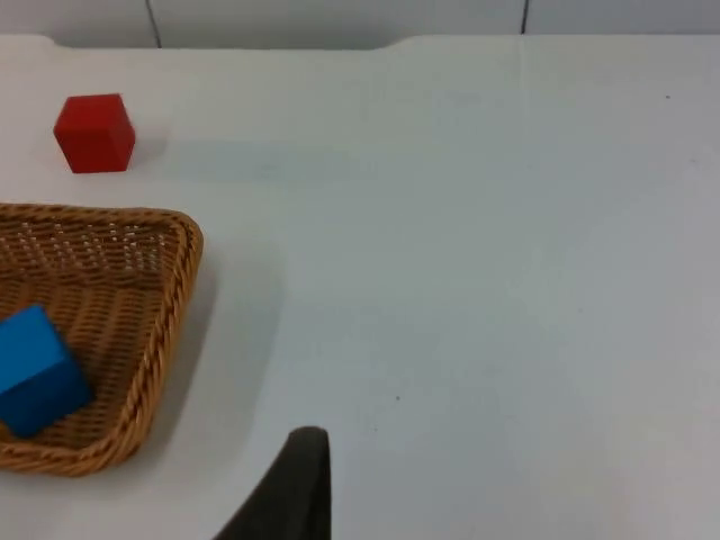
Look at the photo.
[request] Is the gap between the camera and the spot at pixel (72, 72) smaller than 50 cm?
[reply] no
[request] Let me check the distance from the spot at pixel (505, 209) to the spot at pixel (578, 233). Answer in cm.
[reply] 6.0 cm
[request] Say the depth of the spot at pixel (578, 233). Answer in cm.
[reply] 53.3 cm
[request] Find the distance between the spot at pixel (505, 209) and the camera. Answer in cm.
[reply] 55.5 cm
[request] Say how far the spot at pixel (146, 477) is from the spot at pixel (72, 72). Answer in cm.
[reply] 48.5 cm
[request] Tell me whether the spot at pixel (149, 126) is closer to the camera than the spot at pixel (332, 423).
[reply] no
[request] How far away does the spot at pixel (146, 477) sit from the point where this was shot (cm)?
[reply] 42.1 cm
